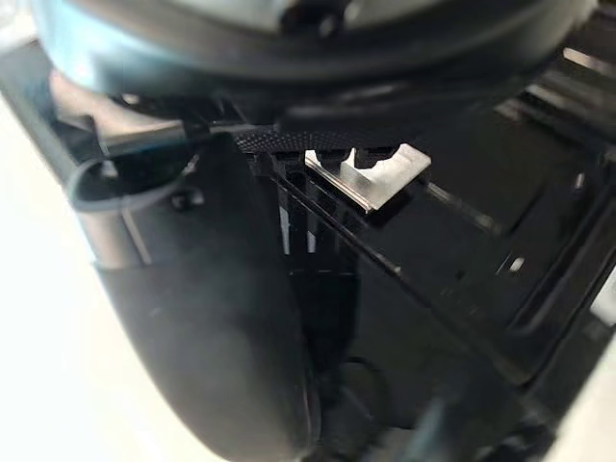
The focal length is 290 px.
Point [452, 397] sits 12.6 centimeters from the camera.
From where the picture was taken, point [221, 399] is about 6.4 centimeters away.
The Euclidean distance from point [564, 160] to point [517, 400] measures 15.3 centimeters.
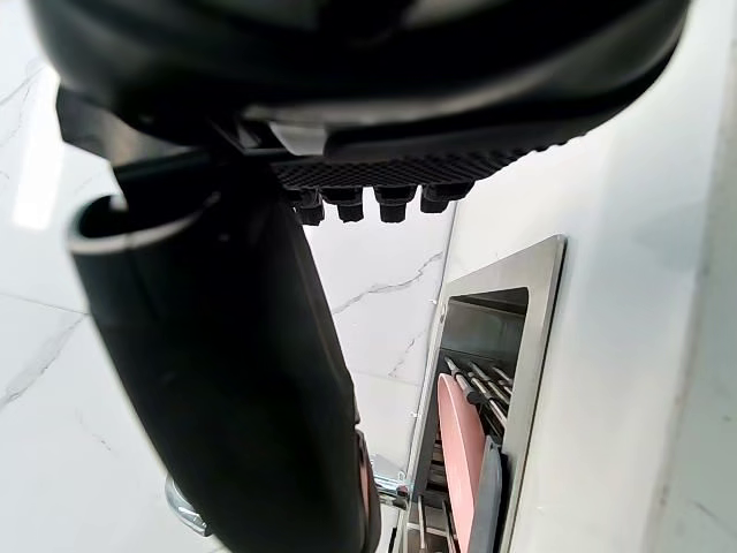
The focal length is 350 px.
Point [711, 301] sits 6.4 centimeters from the camera.
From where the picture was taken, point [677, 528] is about 6.2 centimeters away.
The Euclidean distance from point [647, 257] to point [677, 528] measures 5.6 centimeters.
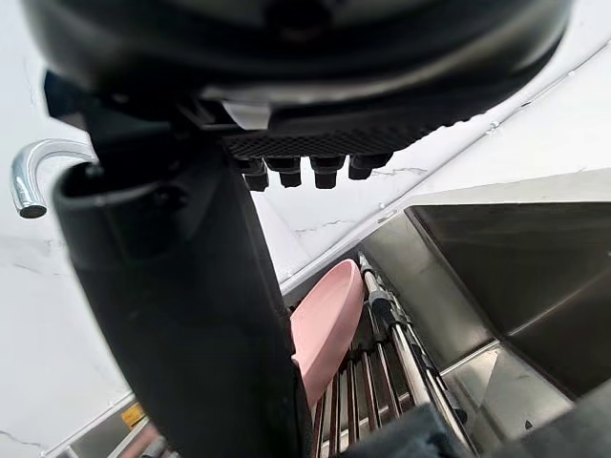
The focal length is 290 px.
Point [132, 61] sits 4.3 centimeters from the camera.
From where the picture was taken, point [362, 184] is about 50.6 centimeters away.
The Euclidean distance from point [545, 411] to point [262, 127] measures 32.5 centimeters.
